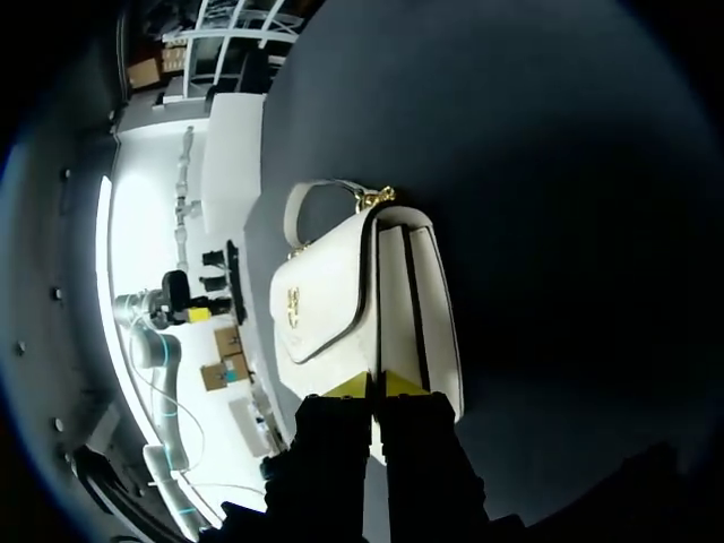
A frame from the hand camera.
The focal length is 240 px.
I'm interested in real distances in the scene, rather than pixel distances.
Can you estimate how far pixel 531,214 is from pixel 394,345? 93mm
Is pixel 241,348 set back farther from the camera than pixel 515,430? Return a boolean. true
distance from camera to pixel 531,214? 90mm
